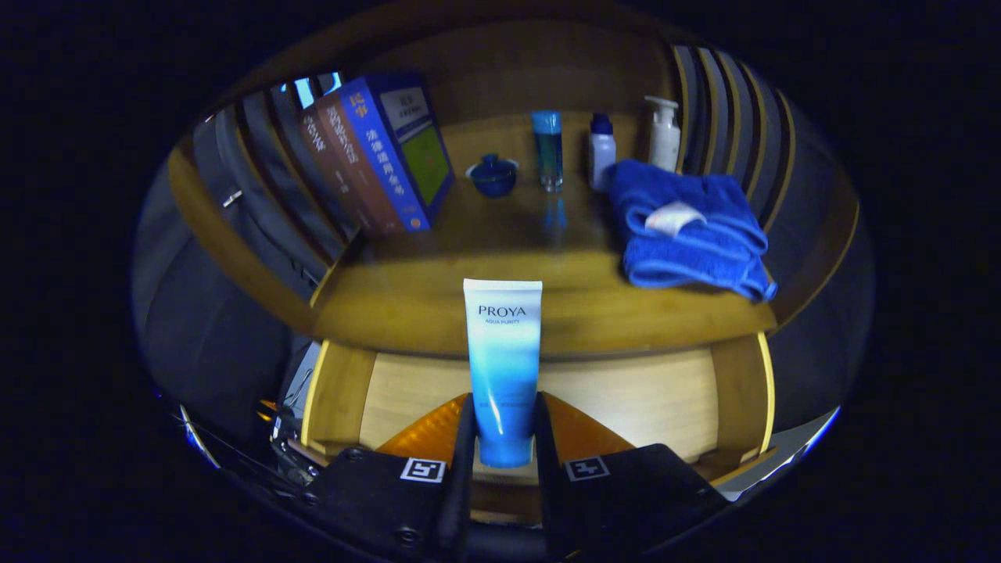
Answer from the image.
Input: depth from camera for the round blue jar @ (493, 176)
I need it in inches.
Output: 12.0 inches.
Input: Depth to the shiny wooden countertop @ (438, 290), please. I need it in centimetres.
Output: 25.9 centimetres.
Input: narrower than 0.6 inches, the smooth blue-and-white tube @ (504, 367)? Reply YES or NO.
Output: NO.
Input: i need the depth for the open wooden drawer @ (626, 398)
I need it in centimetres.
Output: 23.7 centimetres.
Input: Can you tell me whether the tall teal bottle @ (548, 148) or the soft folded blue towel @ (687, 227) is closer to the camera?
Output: The soft folded blue towel.
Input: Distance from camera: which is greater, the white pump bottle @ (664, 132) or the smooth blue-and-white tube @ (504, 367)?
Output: The white pump bottle.
